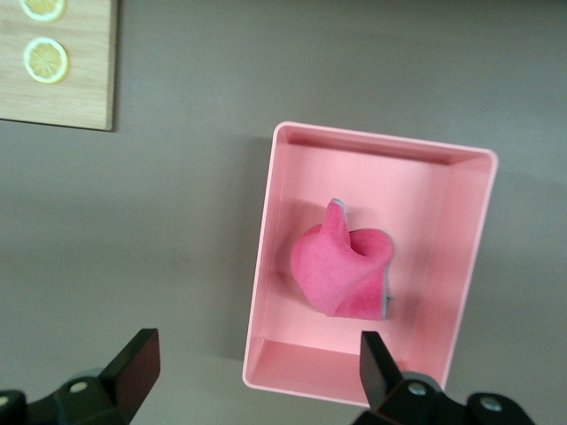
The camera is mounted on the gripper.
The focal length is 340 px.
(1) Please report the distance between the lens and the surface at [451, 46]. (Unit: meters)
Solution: roughly 0.443 m
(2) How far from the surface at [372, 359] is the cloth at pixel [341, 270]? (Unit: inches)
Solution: roughly 11.9 in
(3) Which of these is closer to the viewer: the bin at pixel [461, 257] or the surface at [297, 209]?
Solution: the bin at pixel [461, 257]
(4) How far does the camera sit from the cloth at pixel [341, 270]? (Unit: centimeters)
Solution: roughly 42.7 cm
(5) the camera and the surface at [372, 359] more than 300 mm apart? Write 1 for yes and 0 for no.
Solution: 0
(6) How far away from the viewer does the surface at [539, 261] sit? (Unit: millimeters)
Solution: roughly 476 mm
